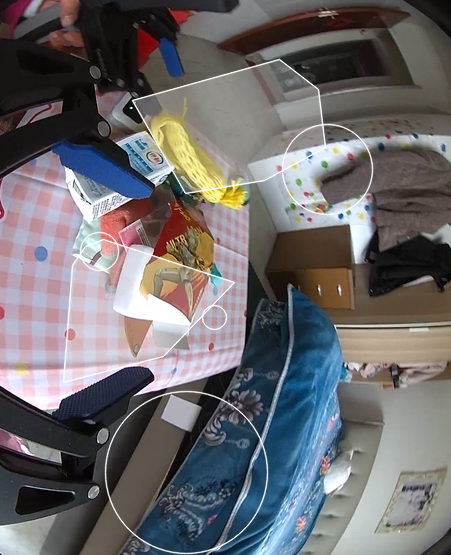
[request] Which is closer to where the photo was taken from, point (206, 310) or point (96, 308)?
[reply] point (96, 308)
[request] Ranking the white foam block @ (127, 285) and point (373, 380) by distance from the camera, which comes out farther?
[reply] point (373, 380)
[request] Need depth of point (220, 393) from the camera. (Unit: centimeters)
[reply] 54.6 centimeters
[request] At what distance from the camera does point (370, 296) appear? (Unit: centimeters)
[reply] 141.0 centimeters
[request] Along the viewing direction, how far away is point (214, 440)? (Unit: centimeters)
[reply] 44.0 centimeters
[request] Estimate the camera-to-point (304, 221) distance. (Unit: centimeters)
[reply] 161.0 centimeters
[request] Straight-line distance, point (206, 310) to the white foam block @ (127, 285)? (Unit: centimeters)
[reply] 20.0 centimeters
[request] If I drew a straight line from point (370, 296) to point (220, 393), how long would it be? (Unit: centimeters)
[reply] 138.1 centimeters
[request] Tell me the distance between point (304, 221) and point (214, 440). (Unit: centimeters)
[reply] 154.8 centimeters
